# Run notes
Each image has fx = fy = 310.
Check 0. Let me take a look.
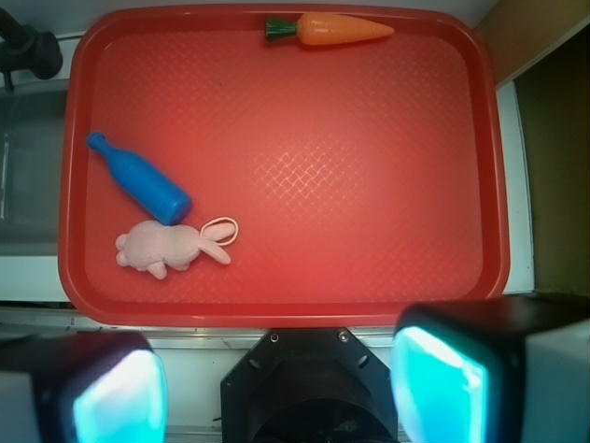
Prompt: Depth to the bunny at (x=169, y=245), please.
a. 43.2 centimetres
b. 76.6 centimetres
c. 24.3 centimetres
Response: c. 24.3 centimetres

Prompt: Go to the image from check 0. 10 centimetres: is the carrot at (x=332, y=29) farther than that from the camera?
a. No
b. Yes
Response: b. Yes

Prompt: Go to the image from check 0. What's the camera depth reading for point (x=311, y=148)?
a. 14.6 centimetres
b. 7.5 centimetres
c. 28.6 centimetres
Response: c. 28.6 centimetres

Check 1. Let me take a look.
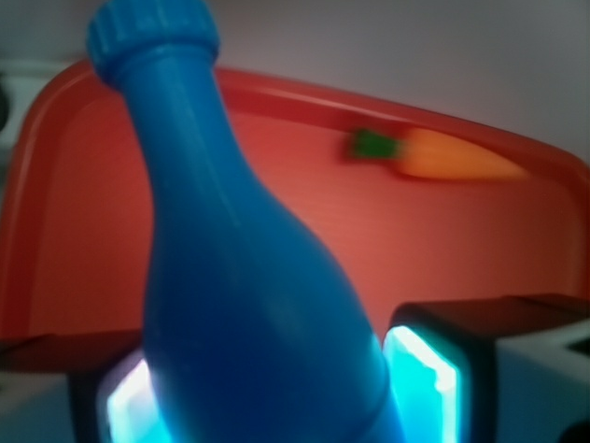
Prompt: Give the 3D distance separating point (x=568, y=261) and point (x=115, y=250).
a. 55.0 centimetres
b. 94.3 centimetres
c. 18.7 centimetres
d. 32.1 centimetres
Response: d. 32.1 centimetres

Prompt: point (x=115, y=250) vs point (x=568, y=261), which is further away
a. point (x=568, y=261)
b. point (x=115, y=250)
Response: a. point (x=568, y=261)

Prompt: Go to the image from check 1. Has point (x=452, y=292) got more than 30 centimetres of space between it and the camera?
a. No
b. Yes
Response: a. No

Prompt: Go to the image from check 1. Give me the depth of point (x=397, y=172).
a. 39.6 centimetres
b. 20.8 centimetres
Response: b. 20.8 centimetres

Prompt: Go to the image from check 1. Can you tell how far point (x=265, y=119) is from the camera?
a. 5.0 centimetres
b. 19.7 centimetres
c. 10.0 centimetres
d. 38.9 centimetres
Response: b. 19.7 centimetres

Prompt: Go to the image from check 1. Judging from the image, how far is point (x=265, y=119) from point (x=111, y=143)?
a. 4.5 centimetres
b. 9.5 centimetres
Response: b. 9.5 centimetres

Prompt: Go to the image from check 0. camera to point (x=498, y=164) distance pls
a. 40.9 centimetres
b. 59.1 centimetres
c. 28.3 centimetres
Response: c. 28.3 centimetres

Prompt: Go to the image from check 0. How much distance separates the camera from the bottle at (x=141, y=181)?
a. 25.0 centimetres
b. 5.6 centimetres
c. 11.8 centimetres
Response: a. 25.0 centimetres

